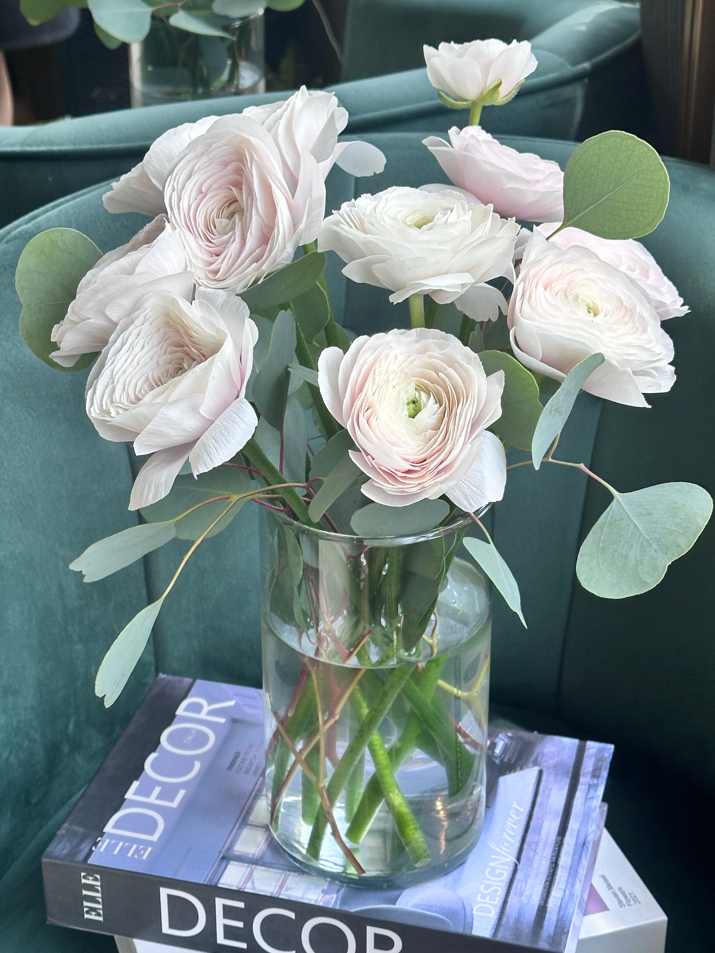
Which has the larger depth value, the green flower stem at column 356, row 751 or point column 100, row 157? -> point column 100, row 157
How far back from the lens is the red-tinged stem at column 323, row 801? Use millimeters. -> 807
Does the vase rim at column 386, row 539 lie beyond 400 mm of the camera? (Y/N) -> Y
